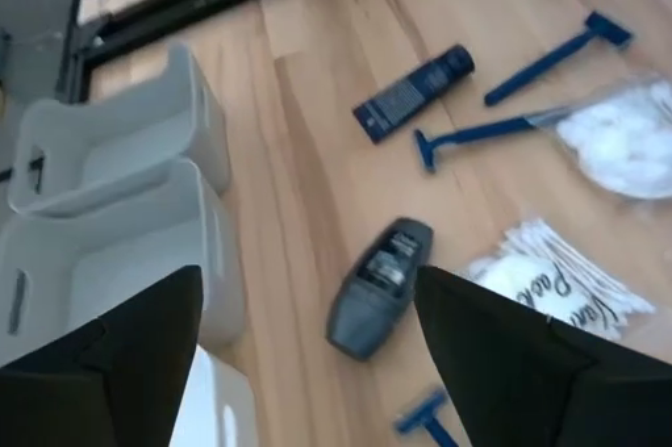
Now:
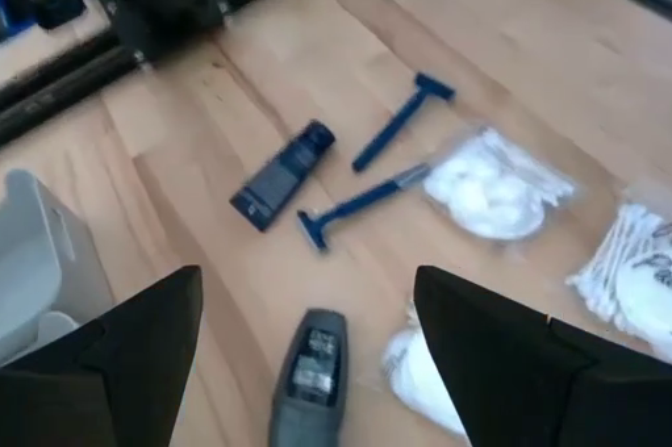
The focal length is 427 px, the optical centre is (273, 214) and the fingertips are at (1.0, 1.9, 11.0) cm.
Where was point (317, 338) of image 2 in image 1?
[400, 240]
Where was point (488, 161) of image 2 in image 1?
[646, 112]
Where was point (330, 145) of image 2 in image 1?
[468, 72]
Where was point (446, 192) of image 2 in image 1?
[581, 137]
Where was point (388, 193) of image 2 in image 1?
[517, 129]
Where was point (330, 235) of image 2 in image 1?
[442, 158]
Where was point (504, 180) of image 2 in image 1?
[658, 135]
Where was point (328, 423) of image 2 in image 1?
[390, 309]
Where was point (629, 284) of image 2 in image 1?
out of view
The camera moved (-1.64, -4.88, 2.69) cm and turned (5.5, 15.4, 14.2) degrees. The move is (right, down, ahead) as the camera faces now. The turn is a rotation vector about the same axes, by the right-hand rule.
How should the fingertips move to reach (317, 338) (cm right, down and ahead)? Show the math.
Same point in image 1: (400, 240)
Lens distortion: small
With the camera's turn undone = (400, 240) rotated by (-5.5, -15.4, -14.2) degrees = (291, 262)
Parallax in y = 262 − 338 = -76 px
Pixels from centre = 262 − 214 = 48 px
Depth = (focal length × move down − pixels from centre × move ahead) ÷ parallax = (427 × (-4.88) − 48 × 2.69) ÷ (-76) = (-2083.76 − 129.12) ÷ (-76) = -2212.88 ÷ (-76) = 29.1 cm
Right of the camera = (x − centre x) × depth ÷ focal length = (317 − 273) × 29.1 ÷ 427 = 3.0 cm
Down from the camera = (y − centre y) × depth ÷ focal length = (338 − 214) × 29.1 ÷ 427 = 8.5 cm
Offset = (right, down, depth) − fingertips = (3.0, 8.5, 29.1) − (1.0, 1.9, 11.0) = (2.0, 6.6, 18.1) cm
Would the fingertips close on that exact spot? no
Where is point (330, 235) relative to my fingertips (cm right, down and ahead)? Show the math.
Same point in image 1: (442, 158)
Lens distortion: small
With the camera's turn undone = (442, 158) rotated by (-5.5, -15.4, -14.2) degrees = (307, 178)
Parallax in y = 178 − 235 = -57 px
Pixels from centre = 178 − 214 = -36 px
Depth = (focal length × move down − pixels from centre × move ahead) ÷ parallax = (427 × (-4.88) − (-36) × 2.69) ÷ (-57) = (-2083.76 − (-96.84)) ÷ (-57) = -1986.92 ÷ (-57) = 34.9 cm
Right of the camera = (x − centre x) × depth ÷ focal length = (330 − 273) × 34.9 ÷ 427 = 4.7 cm
Down from the camera = (y − centre y) × depth ÷ focal length = (235 − 214) × 34.9 ÷ 427 = 1.7 cm
Offset = (right, down, depth) − fingertips = (4.7, 1.7, 34.9) − (1.0, 1.9, 11.0) = (3.7, -0.2, 23.9) cm
Would the fingertips close on that exact spot? no
